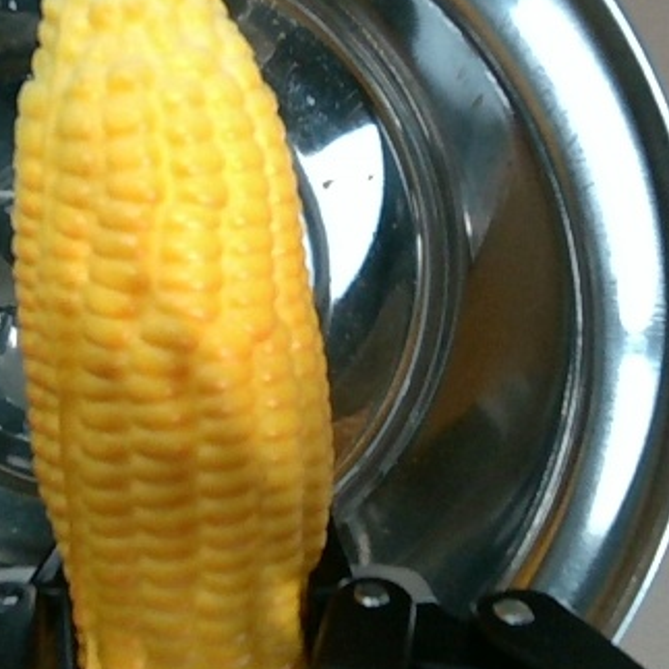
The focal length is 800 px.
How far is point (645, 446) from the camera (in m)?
0.152
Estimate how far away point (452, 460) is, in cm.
18.2
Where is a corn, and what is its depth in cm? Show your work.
Location: (172, 295)
Edge pixels: (15, 289), (306, 262)
Size in pixels = sqrt((306 - 15)**2 + (289 - 262)**2) = 292 px
True size ~ 4.4 cm
Depth = focal length * true size / size in pixels = 800 * 4.4 / 292 = 12.1 cm
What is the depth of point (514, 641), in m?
0.103
